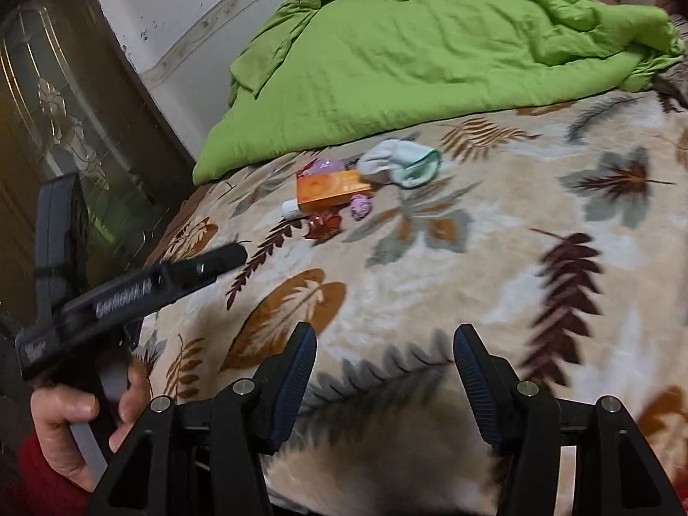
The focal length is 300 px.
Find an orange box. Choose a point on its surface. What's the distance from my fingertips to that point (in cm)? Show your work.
Where the fingertips would meet: at (386, 334), depth: about 12.9 cm
Orange box: at (317, 193), depth: about 38.5 cm
Ahead = object depth - fingertip depth = 38.5 - 12.9 = 25.6 cm
Right of the fingertips: about -8.9 cm
Down from the fingertips: about -11.4 cm
Distance = sqrt(ahead^2 + right^2 + down^2) = sqrt(25.6^2 + (-8.9)^2 + (-11.4)^2) = 29.4 cm
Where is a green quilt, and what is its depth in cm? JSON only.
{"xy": [452, 28], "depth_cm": 48.9}
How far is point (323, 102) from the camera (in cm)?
56.5
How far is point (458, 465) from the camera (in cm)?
15.4
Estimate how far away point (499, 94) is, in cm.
43.9
